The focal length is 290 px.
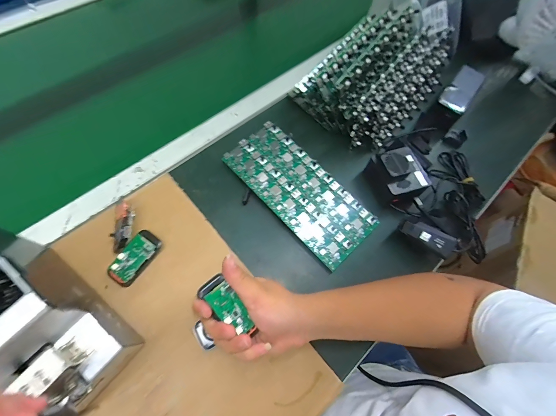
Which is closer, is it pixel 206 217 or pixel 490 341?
pixel 490 341

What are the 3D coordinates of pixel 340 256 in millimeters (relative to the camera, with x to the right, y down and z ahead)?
(91, 71, 420)

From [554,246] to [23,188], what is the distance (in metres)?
1.190

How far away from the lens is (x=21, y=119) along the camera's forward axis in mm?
573

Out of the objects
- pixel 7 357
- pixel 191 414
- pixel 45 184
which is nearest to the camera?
pixel 7 357

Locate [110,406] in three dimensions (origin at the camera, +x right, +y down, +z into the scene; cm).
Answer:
(-19.4, 23.0, 33.1)

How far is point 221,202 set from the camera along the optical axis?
1.474ft

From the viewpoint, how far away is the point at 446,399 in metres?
0.253

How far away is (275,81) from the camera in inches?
21.81

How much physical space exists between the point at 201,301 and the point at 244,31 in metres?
0.895

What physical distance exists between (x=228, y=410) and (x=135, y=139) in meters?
0.618

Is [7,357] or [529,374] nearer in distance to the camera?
[529,374]

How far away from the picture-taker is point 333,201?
1.474 ft

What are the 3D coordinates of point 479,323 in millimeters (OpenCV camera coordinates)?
(229, 131, 324)

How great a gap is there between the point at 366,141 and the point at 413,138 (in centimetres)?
7.7

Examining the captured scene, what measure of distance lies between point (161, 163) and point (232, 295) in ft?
0.896

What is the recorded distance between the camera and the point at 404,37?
54.1 cm

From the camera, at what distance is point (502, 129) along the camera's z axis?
2.408 feet

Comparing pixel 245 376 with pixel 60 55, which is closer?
pixel 245 376

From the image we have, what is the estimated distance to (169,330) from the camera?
372 mm

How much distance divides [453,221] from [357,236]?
164mm

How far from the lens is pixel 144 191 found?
0.436m

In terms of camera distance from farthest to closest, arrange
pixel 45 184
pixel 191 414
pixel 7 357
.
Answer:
pixel 45 184
pixel 191 414
pixel 7 357
